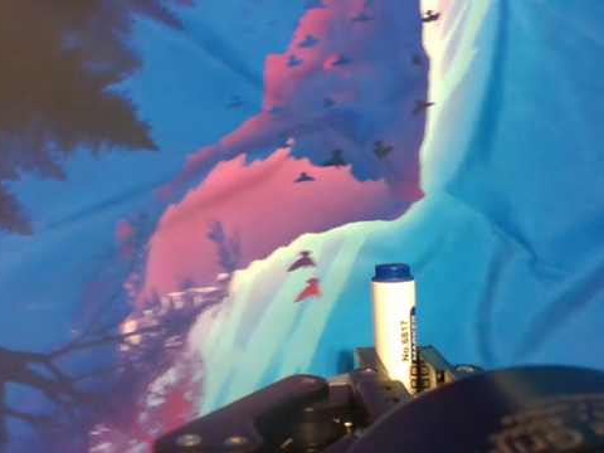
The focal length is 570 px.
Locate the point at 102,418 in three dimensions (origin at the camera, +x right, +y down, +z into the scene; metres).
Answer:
(-0.113, 0.108, 0.322)

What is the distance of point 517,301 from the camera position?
401 millimetres

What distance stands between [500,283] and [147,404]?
0.247 metres

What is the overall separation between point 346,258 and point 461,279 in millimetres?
83

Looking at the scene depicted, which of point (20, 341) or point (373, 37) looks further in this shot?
point (373, 37)

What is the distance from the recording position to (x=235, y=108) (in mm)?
390

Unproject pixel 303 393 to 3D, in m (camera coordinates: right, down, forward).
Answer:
(0.000, 0.037, 0.127)

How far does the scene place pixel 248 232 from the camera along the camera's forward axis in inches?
14.54

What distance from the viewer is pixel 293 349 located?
357 mm

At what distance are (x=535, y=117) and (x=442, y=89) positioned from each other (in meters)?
0.081

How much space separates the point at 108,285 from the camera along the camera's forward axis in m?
0.340

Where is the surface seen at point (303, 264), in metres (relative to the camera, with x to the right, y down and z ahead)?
(0.001, 0.025, 0.372)

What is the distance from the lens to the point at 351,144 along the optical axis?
1.326ft

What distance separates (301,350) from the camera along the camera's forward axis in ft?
1.174

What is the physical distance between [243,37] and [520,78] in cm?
22.2

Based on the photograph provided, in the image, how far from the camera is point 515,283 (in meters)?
0.404

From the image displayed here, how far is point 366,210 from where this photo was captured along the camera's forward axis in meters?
0.393

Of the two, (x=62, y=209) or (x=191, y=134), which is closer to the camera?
(x=62, y=209)

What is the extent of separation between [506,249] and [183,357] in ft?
0.771

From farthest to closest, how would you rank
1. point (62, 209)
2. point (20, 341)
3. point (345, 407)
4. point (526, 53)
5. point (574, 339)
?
point (526, 53)
point (574, 339)
point (62, 209)
point (20, 341)
point (345, 407)

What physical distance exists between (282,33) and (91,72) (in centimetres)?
13.6

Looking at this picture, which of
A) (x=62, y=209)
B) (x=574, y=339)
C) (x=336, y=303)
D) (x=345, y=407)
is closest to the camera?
(x=345, y=407)

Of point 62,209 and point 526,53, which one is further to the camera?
point 526,53
